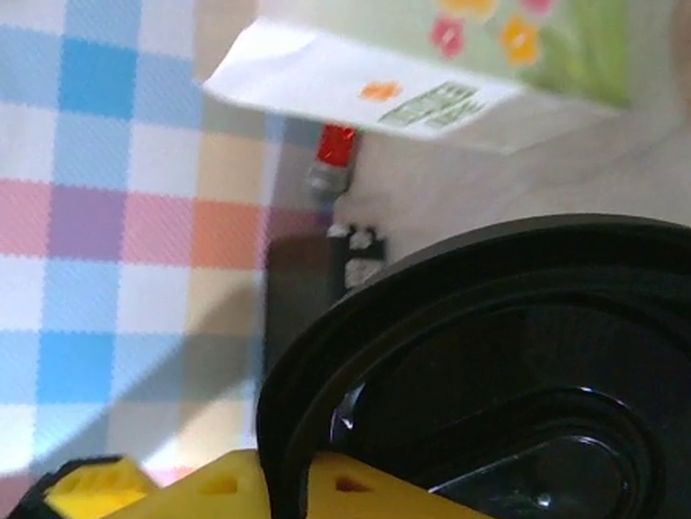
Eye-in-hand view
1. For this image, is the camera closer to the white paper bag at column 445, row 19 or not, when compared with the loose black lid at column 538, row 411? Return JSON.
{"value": false}
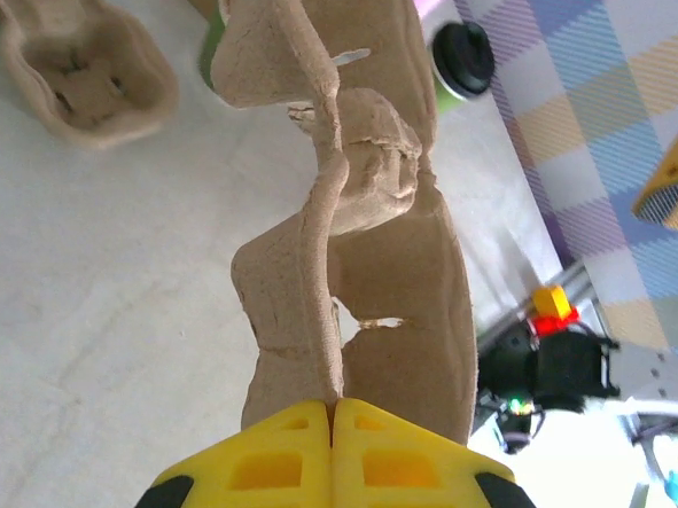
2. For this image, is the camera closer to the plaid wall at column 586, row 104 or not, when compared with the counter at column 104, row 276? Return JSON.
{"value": false}
